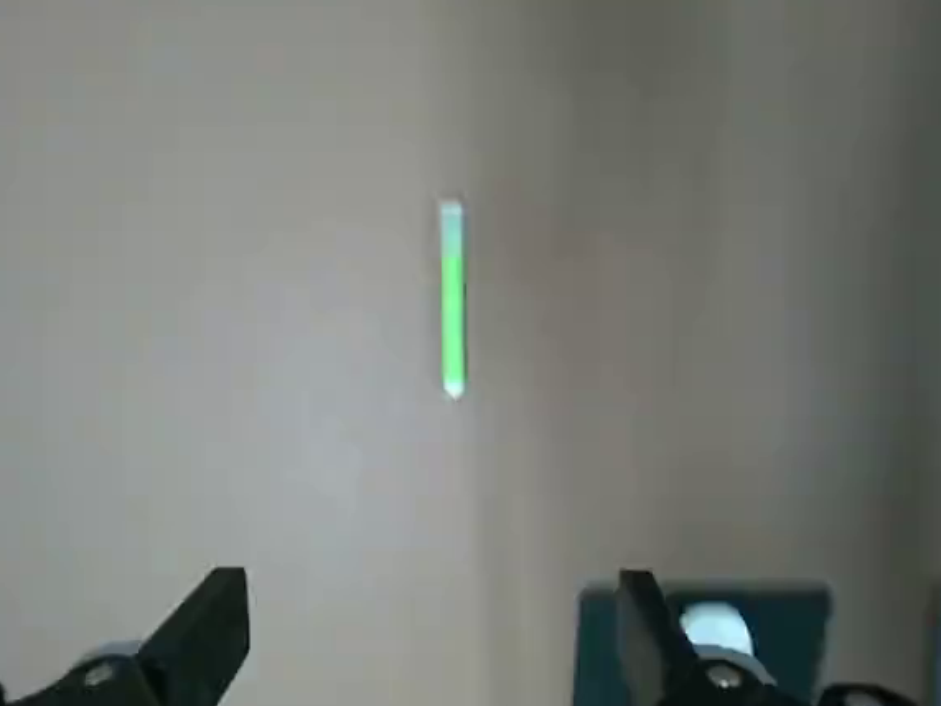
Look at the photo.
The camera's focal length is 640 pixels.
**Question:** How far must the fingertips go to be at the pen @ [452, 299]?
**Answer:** 0.306 metres

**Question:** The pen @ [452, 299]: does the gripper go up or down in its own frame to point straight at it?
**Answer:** up

